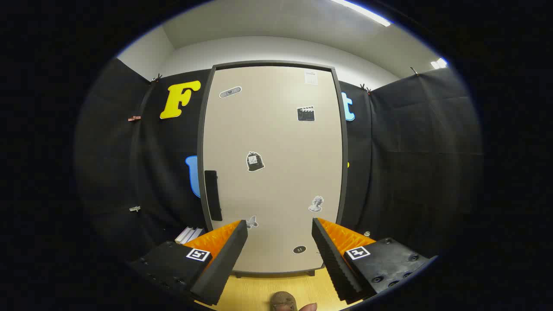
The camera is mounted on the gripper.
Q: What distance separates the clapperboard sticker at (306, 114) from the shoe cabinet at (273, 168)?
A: About 16.2 cm
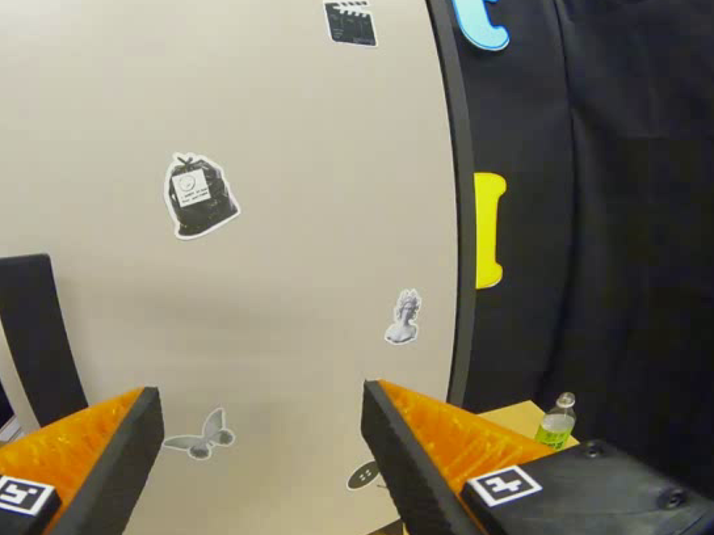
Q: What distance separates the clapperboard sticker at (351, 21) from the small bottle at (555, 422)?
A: About 68.6 cm
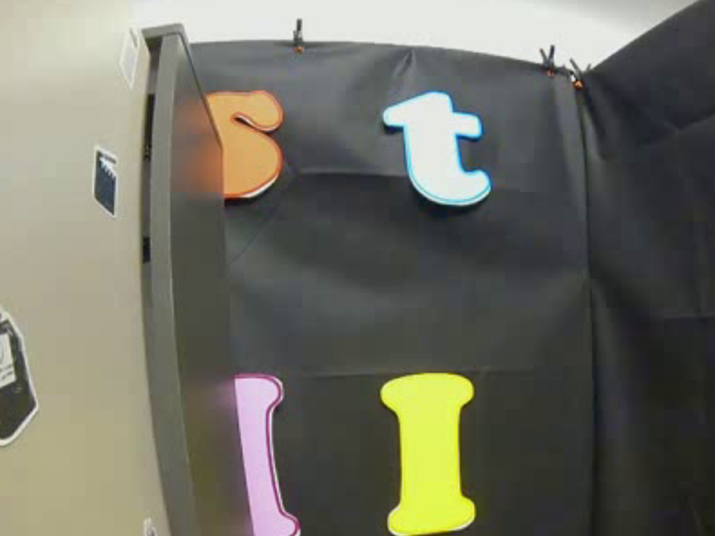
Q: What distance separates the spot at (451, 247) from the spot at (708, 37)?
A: About 61.7 cm
